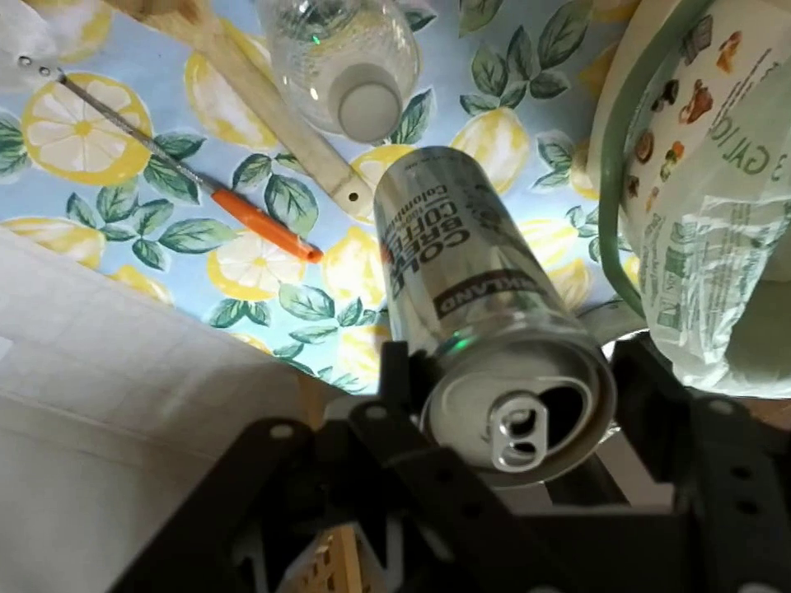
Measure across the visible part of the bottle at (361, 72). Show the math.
Real span ≈ 6.6 cm
Opposite edges: (273, 72), (420, 72)
Span in pixels = 420 - 273 = 147 px
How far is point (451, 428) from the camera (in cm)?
16.3
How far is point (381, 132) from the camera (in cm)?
23.4
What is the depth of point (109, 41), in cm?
36.5
